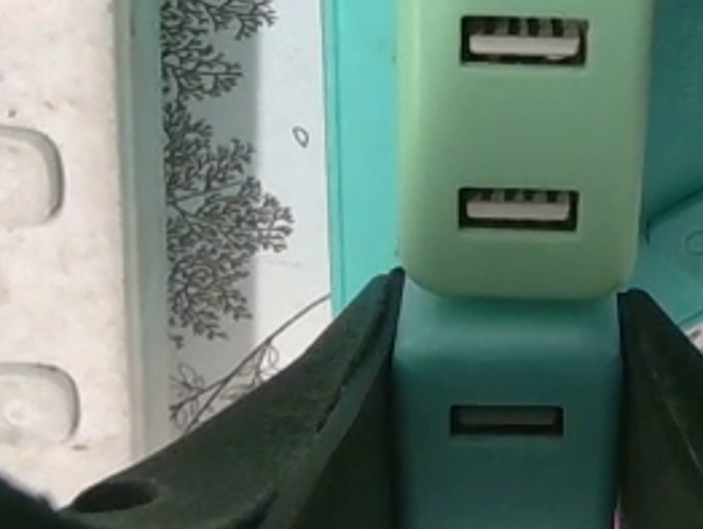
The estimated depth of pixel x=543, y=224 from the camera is 11.0 cm.
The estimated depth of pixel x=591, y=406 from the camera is 11.5 cm.
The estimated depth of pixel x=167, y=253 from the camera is 20.7 cm.
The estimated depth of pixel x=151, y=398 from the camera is 19.7 cm.
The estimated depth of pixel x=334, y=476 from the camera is 8.3 cm.
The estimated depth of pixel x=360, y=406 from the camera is 10.2 cm.
